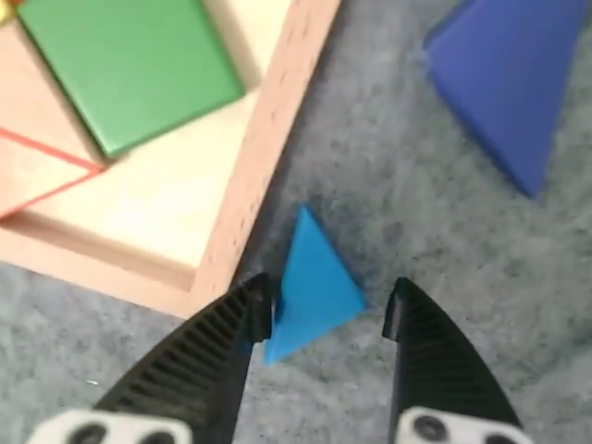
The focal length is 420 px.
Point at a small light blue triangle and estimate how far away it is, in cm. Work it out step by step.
Location: (314, 289)
Endpoints: (281, 283), (364, 305)
Size in pixels = √((364 − 281)² + (305 − 283)²) = 86 px
Physical size ≈ 2.4 cm
Depth = focal length × physical size ÷ size in pixels = 420 × 2.4 ÷ 86 = 11.7 cm
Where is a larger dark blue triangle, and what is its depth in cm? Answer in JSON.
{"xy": [514, 73], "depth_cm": 9.4}
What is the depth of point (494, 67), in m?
0.093
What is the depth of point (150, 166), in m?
0.108
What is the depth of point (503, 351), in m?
0.130
